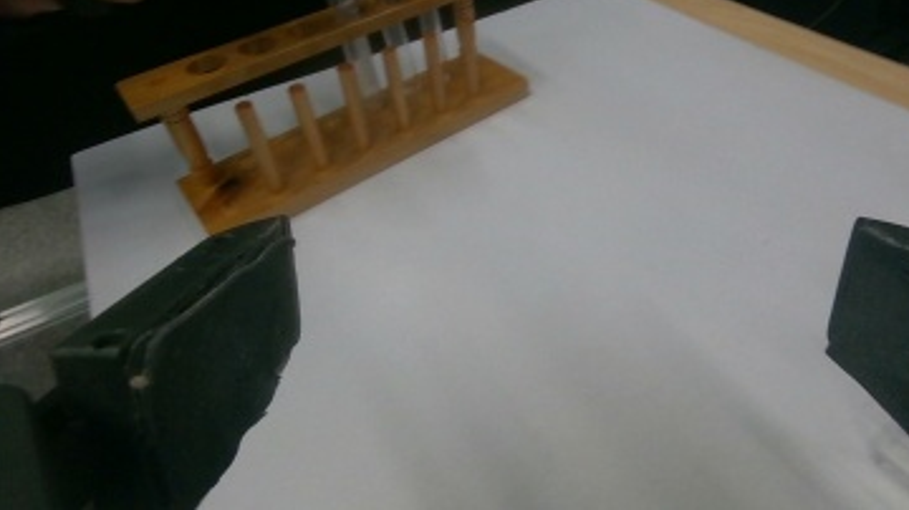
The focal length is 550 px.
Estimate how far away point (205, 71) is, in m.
0.309
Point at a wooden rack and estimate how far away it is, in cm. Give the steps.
Pixel: (296, 165)
Edge pixels: (300, 18), (358, 182)
Span in the image = sqrt((358 - 300)^2 + (182 - 18)^2) = 174 px
Actual span ≈ 10.6 cm
Depth = focal length * actual span / span in the image = 550 * 10.6 / 174 = 33.5 cm
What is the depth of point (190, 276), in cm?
7.0
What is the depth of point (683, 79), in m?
0.425
